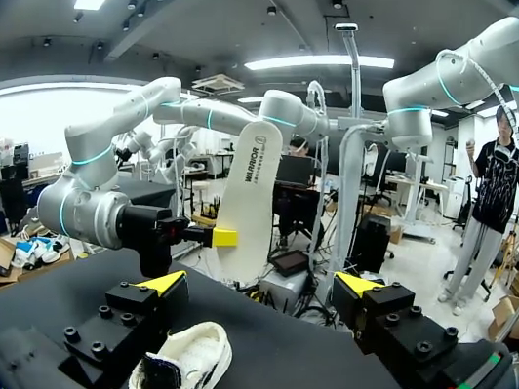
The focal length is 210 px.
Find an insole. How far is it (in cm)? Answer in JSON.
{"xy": [245, 212], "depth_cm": 30.5}
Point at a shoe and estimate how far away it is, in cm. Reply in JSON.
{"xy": [197, 349], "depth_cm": 25.8}
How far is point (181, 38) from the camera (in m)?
2.971
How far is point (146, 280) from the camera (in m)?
0.427
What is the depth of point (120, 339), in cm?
4.2
